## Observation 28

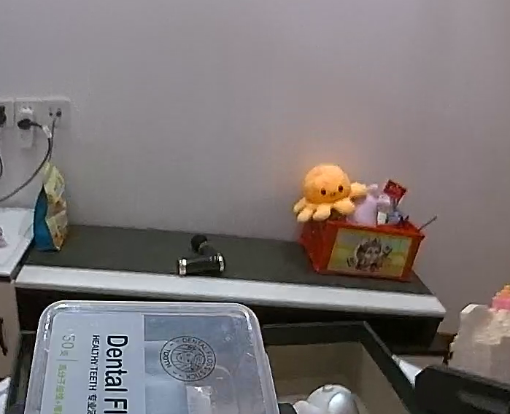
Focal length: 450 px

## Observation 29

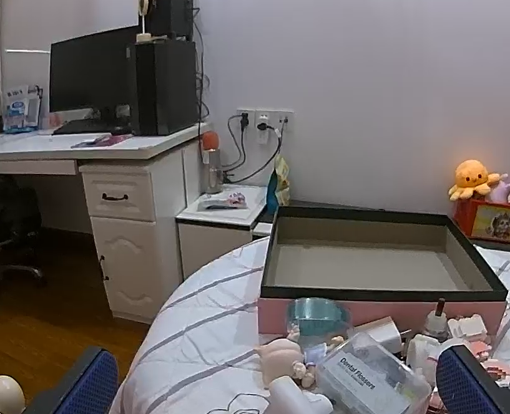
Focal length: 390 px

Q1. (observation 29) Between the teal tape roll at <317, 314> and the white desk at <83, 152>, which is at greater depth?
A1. The white desk.

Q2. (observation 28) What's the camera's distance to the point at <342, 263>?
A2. 1.269 metres.

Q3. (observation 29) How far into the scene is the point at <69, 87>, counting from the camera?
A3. 1.634 metres.

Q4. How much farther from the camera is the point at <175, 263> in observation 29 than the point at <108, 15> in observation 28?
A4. 0.335 metres.

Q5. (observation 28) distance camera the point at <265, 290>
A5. 1.112 metres.

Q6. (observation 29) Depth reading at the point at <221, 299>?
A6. 0.453 metres.

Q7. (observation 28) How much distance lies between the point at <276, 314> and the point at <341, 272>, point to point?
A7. 0.292 metres.

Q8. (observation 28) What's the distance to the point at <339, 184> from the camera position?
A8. 1.237 metres.

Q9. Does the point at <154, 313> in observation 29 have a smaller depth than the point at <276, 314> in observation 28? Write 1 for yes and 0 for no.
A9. 0

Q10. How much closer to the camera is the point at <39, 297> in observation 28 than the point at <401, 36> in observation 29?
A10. 0.365 metres.

